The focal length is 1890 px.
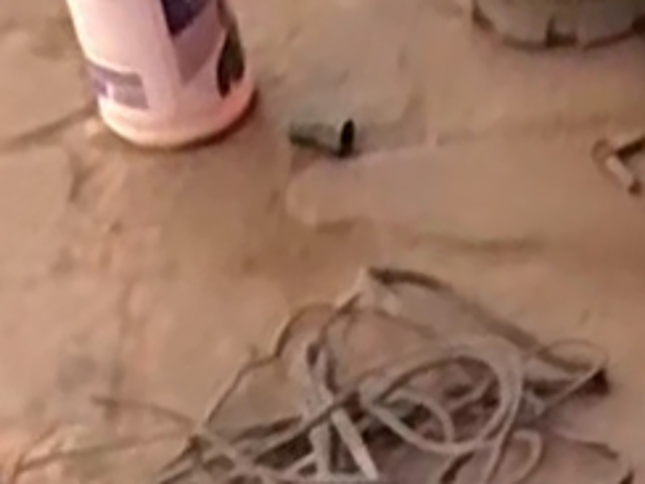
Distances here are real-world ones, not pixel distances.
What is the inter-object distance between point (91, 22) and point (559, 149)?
26.0 cm

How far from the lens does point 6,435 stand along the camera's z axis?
0.980m

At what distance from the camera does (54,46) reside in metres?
1.146

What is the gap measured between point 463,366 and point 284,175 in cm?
19.8

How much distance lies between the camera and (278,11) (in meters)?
1.128

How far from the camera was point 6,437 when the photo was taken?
98.0 centimetres

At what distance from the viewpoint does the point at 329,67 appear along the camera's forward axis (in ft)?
3.658

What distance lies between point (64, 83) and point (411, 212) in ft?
0.745

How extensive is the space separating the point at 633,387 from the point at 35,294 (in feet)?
1.098

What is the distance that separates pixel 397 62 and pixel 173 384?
0.818ft

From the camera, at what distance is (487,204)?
1.033 meters

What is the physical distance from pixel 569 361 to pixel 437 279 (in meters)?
0.101

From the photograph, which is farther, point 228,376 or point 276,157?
point 276,157

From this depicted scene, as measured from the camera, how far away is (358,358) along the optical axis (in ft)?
3.158

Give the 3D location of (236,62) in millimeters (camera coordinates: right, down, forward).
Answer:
(-47, -100, 1067)

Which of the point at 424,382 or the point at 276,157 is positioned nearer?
the point at 424,382

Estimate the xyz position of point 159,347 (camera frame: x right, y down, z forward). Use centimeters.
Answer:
(-8.5, 5.5, 100.1)

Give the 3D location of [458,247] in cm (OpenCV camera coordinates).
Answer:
(7.4, 0.3, 102.5)

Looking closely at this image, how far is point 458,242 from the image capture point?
40.43 inches

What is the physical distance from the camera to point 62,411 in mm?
984
